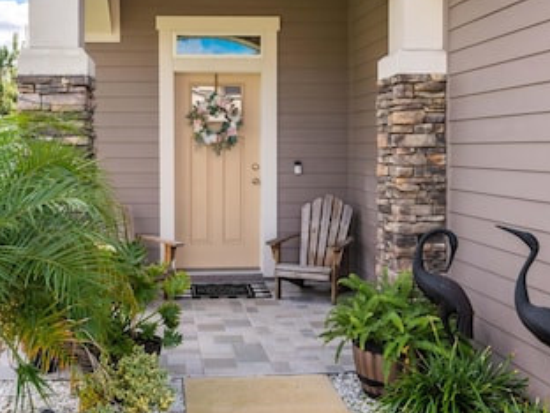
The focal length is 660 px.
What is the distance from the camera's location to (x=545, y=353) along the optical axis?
127 inches

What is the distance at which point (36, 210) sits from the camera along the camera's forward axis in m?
2.39

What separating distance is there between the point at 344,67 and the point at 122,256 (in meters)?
3.98

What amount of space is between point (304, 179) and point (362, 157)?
0.73m

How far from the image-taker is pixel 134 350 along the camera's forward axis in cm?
333

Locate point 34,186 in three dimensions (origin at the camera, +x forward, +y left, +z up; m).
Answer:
(2.44, 0.91, 0.08)

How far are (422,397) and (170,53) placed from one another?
4137 mm

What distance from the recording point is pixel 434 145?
4232 millimetres

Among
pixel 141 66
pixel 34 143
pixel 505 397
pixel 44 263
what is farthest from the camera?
pixel 141 66

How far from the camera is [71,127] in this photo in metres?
3.26

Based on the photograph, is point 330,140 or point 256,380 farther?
point 330,140

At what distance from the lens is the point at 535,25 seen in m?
3.20

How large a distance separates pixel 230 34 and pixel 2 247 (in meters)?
4.46

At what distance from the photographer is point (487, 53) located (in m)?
3.70

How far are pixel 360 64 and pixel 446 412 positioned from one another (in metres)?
3.64

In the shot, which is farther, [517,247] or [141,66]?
[141,66]

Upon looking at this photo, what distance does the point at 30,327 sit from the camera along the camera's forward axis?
229cm

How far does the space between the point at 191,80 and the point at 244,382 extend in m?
3.30

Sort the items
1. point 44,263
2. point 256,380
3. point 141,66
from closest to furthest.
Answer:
point 44,263 → point 256,380 → point 141,66

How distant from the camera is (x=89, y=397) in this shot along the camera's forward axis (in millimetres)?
2710

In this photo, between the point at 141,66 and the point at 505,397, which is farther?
the point at 141,66

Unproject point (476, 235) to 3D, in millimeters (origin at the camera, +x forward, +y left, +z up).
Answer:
(3918, -1139, -158)

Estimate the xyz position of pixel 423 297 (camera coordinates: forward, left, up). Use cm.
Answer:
(380, -81, -49)
